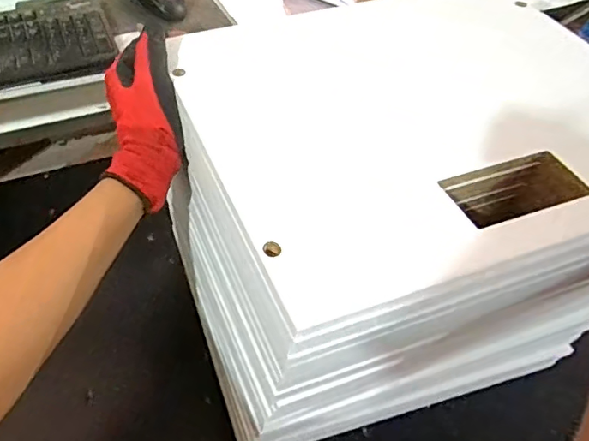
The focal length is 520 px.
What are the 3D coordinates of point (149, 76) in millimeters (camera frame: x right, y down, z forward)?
(-122, -119, 409)

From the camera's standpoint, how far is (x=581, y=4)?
44.73 inches

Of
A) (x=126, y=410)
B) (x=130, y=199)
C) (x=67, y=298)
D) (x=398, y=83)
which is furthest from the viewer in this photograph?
(x=126, y=410)

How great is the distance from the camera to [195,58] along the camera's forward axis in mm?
441

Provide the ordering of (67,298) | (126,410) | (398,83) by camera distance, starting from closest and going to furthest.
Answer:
(67,298), (398,83), (126,410)

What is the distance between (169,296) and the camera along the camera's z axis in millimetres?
662

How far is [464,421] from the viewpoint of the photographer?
0.63 meters

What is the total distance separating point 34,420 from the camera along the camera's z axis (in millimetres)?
555

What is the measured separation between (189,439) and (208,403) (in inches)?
1.69

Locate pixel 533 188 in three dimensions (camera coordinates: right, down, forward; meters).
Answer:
(0.172, -0.026, 0.429)

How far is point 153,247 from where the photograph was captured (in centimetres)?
70.8

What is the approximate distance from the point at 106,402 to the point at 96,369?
39 mm

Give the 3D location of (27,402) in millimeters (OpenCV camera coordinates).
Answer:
(-303, 206, 555)

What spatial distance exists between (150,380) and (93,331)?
91 mm

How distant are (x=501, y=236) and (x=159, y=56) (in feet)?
0.92

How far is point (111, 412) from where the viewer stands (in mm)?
590

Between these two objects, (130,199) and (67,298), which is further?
(130,199)

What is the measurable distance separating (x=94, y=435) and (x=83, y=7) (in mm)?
553

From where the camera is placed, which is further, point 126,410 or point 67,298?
point 126,410

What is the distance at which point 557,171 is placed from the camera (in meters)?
0.42

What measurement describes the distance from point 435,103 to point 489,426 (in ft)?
1.22

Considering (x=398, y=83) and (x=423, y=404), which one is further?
(x=423, y=404)

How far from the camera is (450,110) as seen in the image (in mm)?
452
